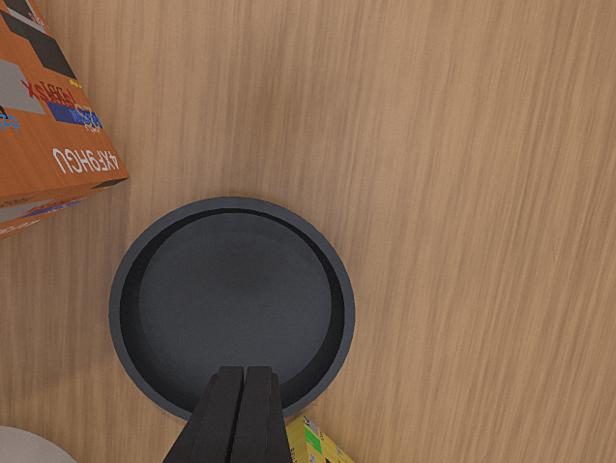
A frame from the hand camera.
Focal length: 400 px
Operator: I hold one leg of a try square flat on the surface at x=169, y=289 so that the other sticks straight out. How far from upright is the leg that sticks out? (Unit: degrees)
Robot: 0 deg
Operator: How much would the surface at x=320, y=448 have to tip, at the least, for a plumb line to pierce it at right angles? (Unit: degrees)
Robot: 90 deg
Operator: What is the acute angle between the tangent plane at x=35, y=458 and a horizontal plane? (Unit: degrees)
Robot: 86 deg
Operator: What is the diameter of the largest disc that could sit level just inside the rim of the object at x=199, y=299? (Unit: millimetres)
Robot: 74 mm
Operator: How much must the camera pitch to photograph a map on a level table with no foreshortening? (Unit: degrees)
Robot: 12 deg
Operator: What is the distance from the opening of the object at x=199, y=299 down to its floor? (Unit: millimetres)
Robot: 10 mm
